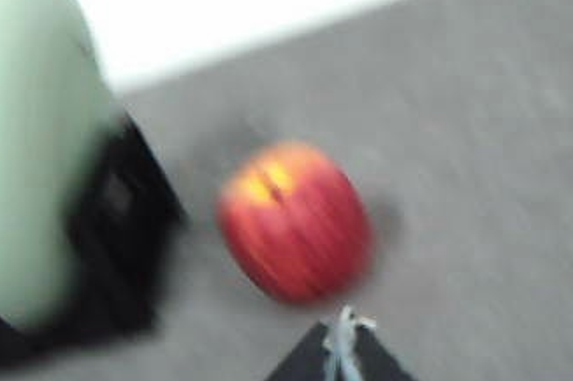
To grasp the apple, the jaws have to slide left.
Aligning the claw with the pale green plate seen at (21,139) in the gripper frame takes 15.1 centimeters to the left and 4.2 centimeters down.
